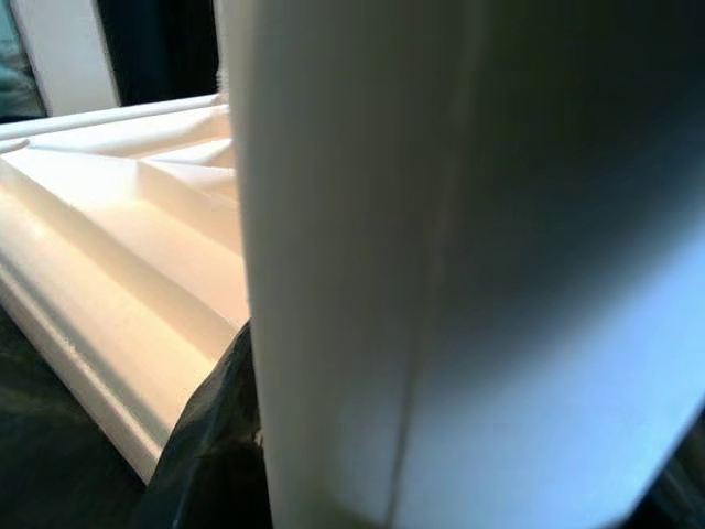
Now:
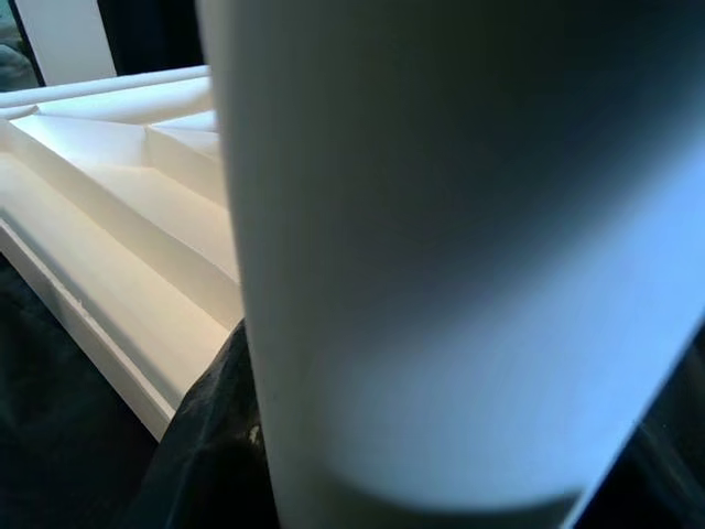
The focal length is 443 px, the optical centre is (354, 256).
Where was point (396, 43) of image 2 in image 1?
out of view
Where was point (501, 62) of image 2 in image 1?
out of view
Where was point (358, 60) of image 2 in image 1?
out of view
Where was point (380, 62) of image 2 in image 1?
out of view
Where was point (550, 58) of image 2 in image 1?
out of view
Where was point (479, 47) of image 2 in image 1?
out of view
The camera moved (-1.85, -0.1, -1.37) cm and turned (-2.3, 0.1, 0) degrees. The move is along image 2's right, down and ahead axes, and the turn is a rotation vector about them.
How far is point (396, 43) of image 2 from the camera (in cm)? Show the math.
Match in image 1: out of view, so can't triangulate
Depth by eye ≈ 4.0 cm
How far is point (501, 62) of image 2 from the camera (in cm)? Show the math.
Match in image 1: out of view, so can't triangulate
Depth by eye ≈ 4.0 cm
